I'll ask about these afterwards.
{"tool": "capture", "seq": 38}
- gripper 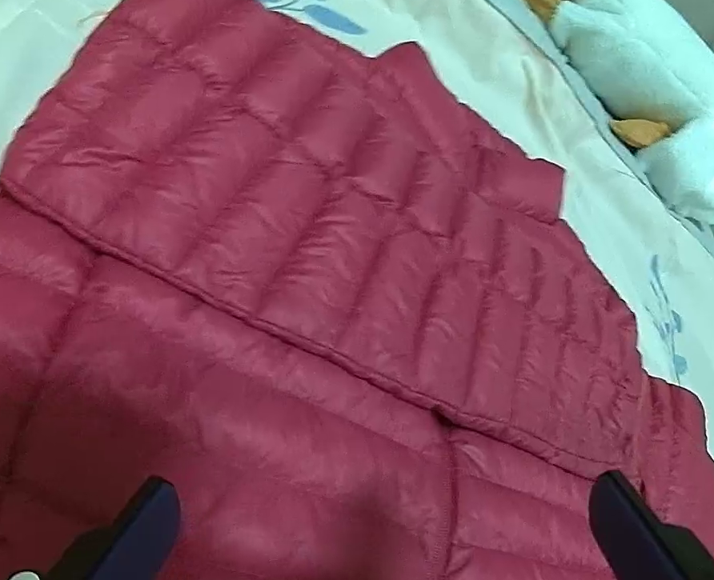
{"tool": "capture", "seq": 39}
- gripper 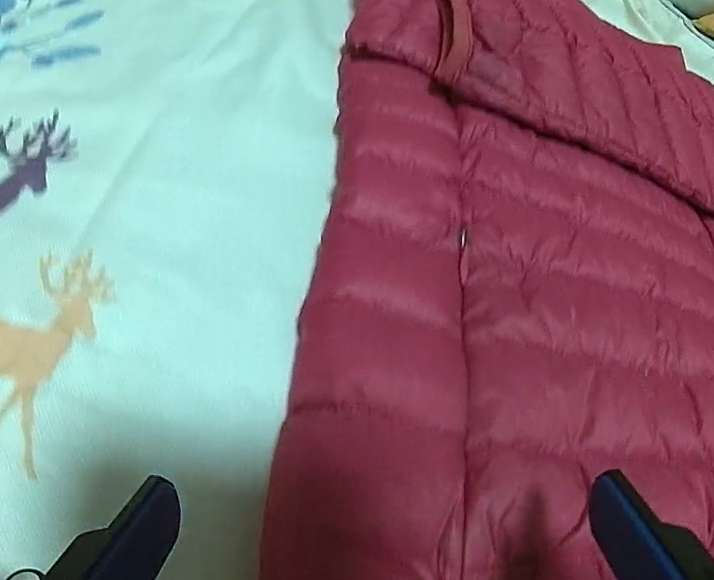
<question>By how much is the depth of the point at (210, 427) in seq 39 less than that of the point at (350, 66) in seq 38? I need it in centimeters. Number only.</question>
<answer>16.1</answer>
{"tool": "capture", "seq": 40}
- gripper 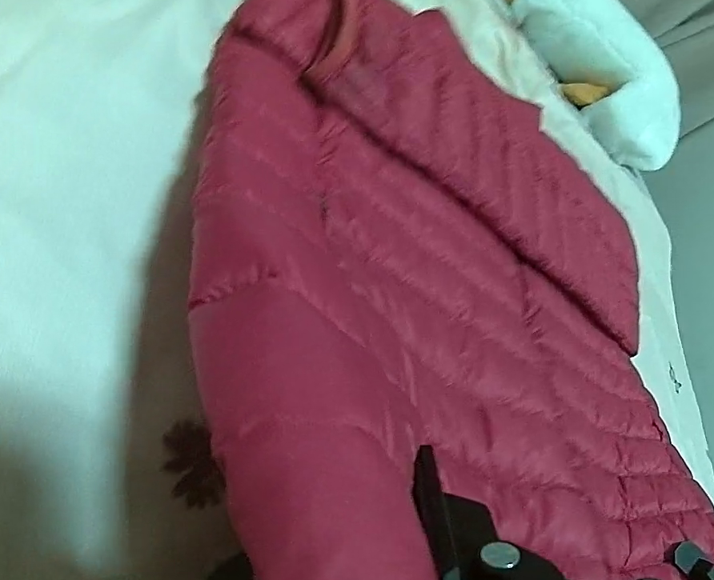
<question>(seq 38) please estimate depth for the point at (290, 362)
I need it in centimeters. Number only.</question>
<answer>18.5</answer>
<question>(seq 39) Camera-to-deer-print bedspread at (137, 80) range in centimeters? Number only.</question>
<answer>21.3</answer>
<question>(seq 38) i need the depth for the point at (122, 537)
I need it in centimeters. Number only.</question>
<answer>7.6</answer>
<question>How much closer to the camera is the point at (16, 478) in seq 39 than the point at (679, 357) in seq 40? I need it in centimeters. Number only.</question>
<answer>64.0</answer>
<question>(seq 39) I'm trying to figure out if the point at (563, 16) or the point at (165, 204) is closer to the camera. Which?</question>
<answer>point at (165, 204)</answer>
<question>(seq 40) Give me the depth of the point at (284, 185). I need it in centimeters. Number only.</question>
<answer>17.4</answer>
